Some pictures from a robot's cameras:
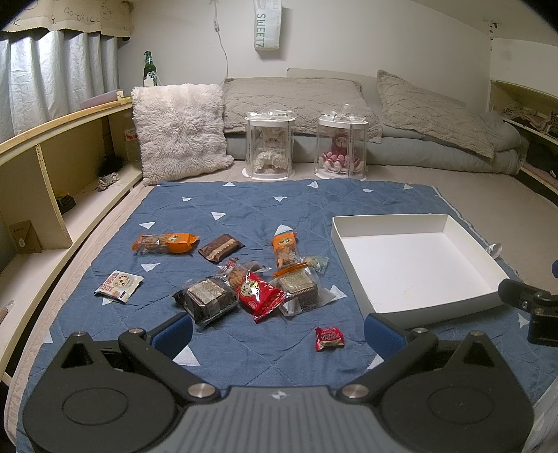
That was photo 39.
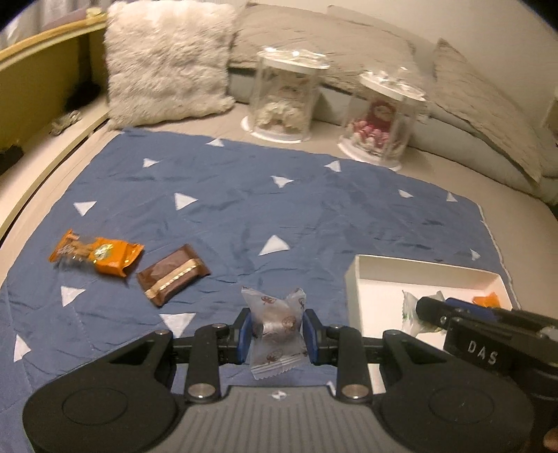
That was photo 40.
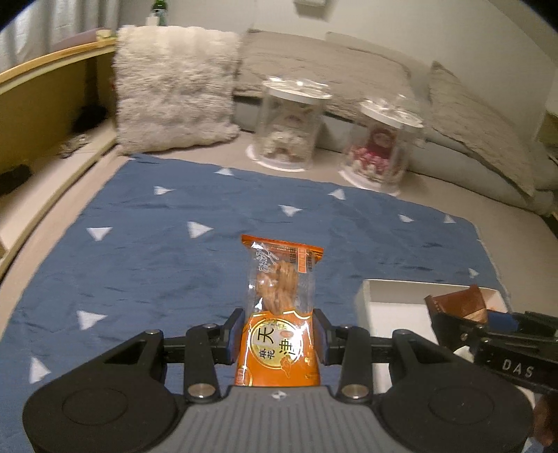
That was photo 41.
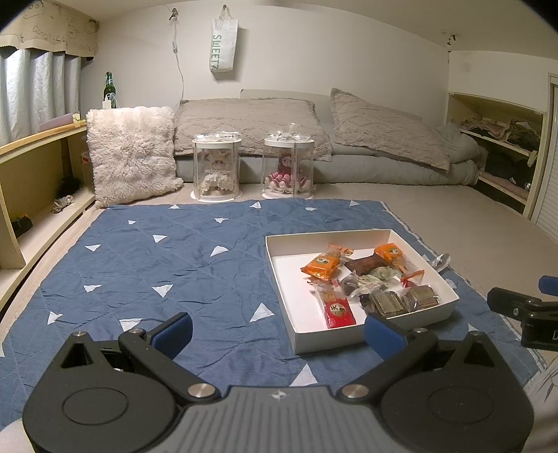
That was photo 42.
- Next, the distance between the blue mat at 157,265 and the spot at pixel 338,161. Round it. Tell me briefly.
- Around 37 in.
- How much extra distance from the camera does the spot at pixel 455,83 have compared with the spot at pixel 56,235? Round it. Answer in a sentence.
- I'd say 26 in.
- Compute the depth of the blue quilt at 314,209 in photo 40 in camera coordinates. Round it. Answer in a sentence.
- The blue quilt at 314,209 in photo 40 sits about 18 in away.
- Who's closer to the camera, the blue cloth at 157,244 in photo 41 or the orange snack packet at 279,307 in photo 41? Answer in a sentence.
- It's the orange snack packet.
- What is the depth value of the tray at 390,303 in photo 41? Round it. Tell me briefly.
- About 16 in from the camera.
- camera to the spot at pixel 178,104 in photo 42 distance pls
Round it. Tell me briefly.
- Roughly 46 in from the viewpoint.
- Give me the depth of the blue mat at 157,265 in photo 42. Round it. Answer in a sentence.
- I'd say 21 in.
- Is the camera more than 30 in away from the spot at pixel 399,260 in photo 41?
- no
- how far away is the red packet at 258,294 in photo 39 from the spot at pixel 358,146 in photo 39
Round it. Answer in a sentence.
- I'd say 29 in.
